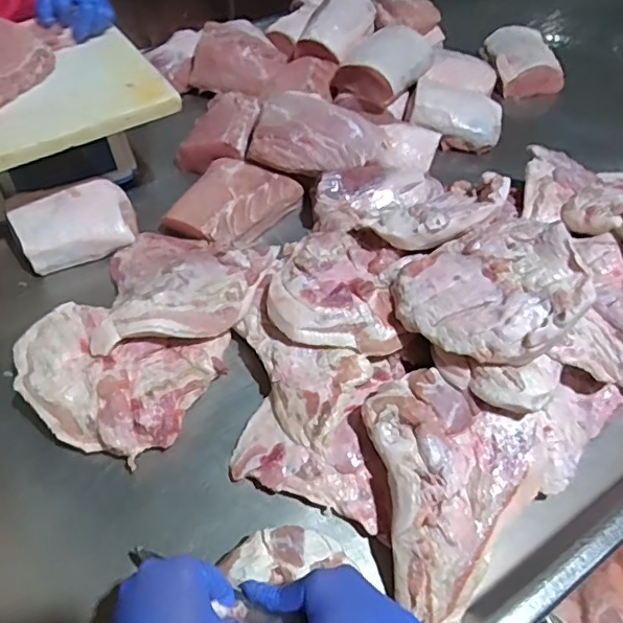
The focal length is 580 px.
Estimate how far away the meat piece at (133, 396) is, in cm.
67.6
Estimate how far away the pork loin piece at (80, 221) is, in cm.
82.8
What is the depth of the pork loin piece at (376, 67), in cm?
102.5
